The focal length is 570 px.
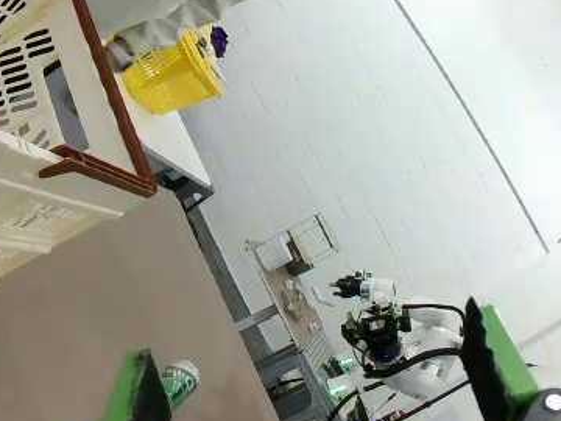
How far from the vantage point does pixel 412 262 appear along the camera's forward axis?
378.6 cm

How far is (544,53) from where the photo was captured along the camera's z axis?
356.6 centimetres

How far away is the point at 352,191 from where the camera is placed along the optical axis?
3942 mm

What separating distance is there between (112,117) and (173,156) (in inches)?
39.52

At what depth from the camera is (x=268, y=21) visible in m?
4.20

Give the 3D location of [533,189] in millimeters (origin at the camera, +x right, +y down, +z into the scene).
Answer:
(1704, -126, 3554)

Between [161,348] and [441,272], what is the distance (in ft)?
10.39

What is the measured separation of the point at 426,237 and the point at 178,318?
3.05 metres

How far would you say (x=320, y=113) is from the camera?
403.9cm

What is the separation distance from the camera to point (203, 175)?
1.71m

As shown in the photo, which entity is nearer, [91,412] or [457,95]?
[91,412]

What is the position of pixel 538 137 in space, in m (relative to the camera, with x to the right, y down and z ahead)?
(1.756, -0.475, 3.559)

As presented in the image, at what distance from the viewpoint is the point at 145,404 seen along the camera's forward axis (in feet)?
0.40

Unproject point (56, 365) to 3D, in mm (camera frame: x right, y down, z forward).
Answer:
(-237, 167, 557)

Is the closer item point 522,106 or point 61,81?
point 61,81

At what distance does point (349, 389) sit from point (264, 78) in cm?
246.1

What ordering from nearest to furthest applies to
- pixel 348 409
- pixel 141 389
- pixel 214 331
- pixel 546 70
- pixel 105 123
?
pixel 141 389, pixel 105 123, pixel 214 331, pixel 348 409, pixel 546 70

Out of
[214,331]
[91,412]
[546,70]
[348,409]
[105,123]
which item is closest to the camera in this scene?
[105,123]

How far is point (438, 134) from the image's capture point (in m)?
3.78

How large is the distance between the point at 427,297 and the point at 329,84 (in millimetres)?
1659

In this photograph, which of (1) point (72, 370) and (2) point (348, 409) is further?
(2) point (348, 409)

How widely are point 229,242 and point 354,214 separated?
955 mm

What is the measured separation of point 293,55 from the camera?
4120 millimetres
